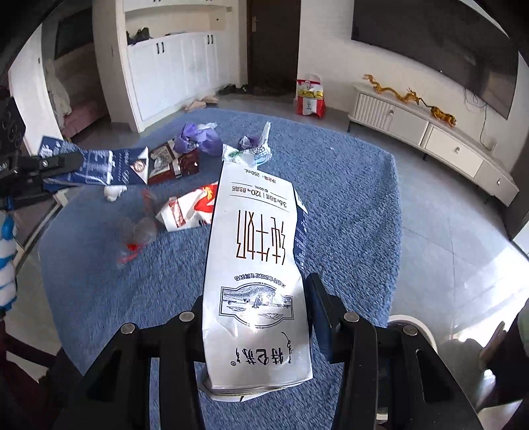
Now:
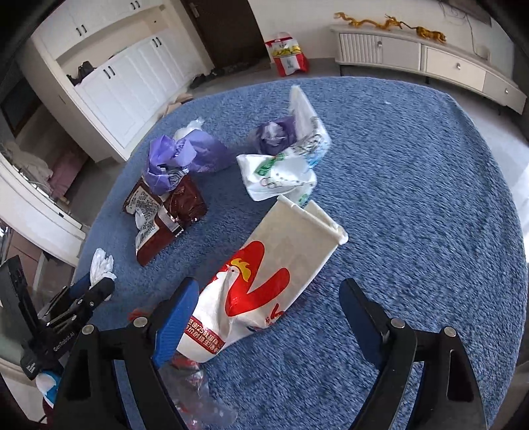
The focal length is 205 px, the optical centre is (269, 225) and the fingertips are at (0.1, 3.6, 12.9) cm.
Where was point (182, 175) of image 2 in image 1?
[194, 147]
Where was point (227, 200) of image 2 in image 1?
[211, 170]
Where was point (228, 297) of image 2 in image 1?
[198, 202]
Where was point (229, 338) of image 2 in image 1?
[188, 222]
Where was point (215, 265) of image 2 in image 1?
[195, 188]
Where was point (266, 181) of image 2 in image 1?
[231, 162]
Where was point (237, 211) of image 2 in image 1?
[213, 175]
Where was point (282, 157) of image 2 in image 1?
[242, 152]
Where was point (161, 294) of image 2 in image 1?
[155, 201]
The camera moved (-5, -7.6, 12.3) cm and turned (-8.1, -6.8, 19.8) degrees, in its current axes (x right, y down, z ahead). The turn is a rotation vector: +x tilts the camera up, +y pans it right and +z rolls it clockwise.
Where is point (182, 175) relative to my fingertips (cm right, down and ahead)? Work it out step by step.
In image 1: (194, 147)
Lens distortion: too large to triangulate
Estimated depth ≈ 16.0 cm
Right of the camera ≈ -7.4 cm
Down from the camera ≈ -4.3 cm
From the fingertips = (right, down, depth) - fingertips = (-7.4, -4.3, 16.0) - (0.1, 3.6, 12.9) = (-7.5, -7.9, 3.1) cm
Is that point where the fingertips would close? no
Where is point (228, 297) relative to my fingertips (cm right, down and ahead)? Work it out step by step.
In image 1: (198, 202)
Lens distortion: small
With the camera's turn undone = (198, 202) rotated by (8.1, 6.8, -19.8) degrees = (215, 195)
Shift in y = 195 - 297 = -102 px
Pixels from centre = 195 - 225 = -30 px
Depth = (focal length * move down - pixels from centre * move ahead) / shift = (205 * (-7.6) - (-30) * 12.3) / (-102) = (-1558 - (-369)) / (-102) = -1189 / (-102) = 11.7 cm
Right of the camera ≈ -2.4 cm
Down from the camera ≈ 4.4 cm
From the fingertips = (right, down, depth) - fingertips = (-2.4, 4.4, 11.7) - (0.1, 3.6, 12.9) = (-2.5, 0.8, -1.2) cm
Is that point where the fingertips would close? maybe
